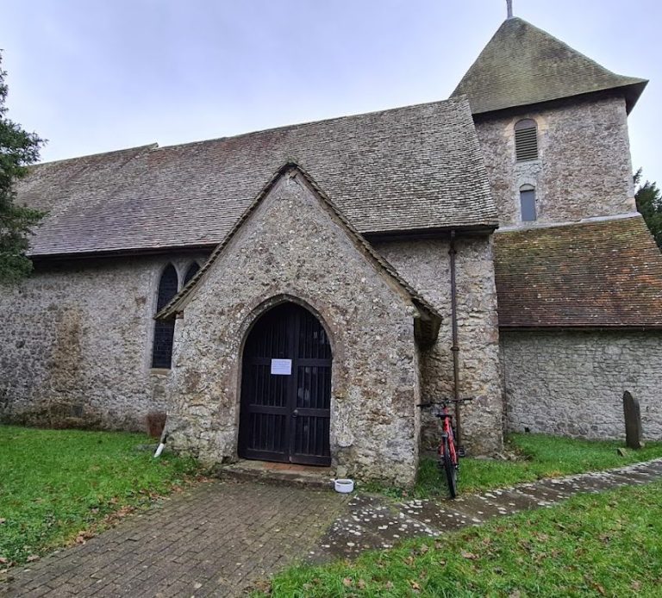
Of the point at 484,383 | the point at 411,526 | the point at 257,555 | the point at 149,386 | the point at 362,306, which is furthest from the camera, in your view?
the point at 149,386

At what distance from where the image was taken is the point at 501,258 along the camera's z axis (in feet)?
44.1

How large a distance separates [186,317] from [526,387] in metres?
9.30

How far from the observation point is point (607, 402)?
34.1 ft

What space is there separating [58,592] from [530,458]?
27.2 ft

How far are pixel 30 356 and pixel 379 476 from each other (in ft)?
38.2

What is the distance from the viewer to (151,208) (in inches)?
522

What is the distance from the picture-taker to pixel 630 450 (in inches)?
353

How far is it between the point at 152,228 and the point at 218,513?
9.44 metres

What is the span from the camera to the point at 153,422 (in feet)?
34.0

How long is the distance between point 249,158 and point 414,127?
611 cm

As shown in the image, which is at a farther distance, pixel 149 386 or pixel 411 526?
pixel 149 386

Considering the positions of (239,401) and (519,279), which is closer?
(239,401)

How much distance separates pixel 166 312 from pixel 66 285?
6925 mm

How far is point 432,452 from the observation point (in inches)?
343

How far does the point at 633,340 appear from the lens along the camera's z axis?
10.3m

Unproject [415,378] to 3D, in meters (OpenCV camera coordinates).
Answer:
(1.37, 1.30, 6.41)

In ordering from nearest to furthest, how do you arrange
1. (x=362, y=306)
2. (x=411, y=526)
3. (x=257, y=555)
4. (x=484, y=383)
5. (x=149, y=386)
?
(x=257, y=555)
(x=411, y=526)
(x=362, y=306)
(x=484, y=383)
(x=149, y=386)

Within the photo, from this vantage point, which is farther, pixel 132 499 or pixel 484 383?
pixel 484 383

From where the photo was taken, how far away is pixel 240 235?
7406 mm

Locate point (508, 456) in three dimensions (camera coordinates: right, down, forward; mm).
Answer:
(3873, 3440, 8586)

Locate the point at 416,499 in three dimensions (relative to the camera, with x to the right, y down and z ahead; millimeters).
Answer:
(1262, 2949, 5777)

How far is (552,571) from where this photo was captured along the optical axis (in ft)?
12.1
